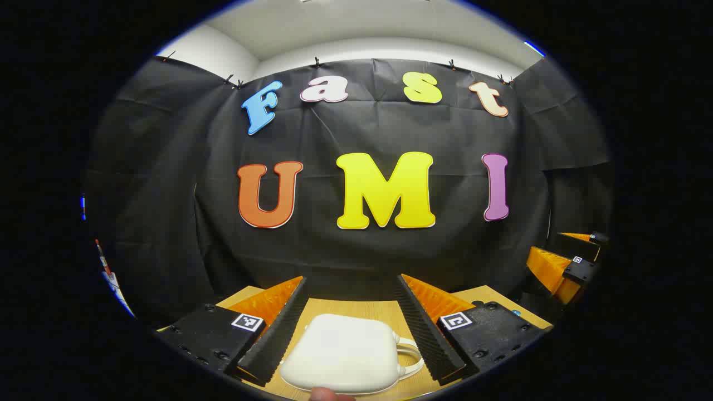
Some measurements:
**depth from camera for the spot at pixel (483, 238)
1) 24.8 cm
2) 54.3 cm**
2)

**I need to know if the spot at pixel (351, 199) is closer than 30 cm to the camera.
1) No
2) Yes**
1)

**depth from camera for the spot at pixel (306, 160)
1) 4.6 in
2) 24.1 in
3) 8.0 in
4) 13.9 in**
2)

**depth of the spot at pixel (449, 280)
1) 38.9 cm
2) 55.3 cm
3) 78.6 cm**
2)

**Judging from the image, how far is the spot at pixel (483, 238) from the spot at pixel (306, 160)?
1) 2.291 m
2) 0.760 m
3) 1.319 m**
2)

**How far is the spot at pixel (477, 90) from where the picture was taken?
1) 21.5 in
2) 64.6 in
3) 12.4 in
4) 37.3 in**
1)

